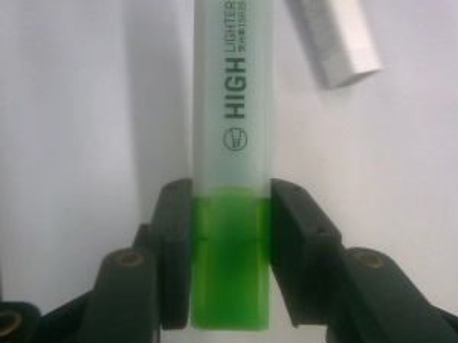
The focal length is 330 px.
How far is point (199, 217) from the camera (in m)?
0.082
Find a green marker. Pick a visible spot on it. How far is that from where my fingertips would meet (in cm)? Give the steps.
Where the fingertips would meet: at (227, 202), depth ≈ 11.2 cm
Green marker: at (231, 177), depth ≈ 8.1 cm
Forward = object depth − fingertip depth = 8.1 − 11.2 = -3.1 cm
Right of the fingertips ≈ -0.1 cm
Down from the fingertips ≈ -0.8 cm
Straight-line distance = √(forward² + right² + down²) = √((-3.1)² + (-0.1)² + (-0.8)²) = 3.2 cm
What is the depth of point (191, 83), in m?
0.148
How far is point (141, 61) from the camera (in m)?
0.142
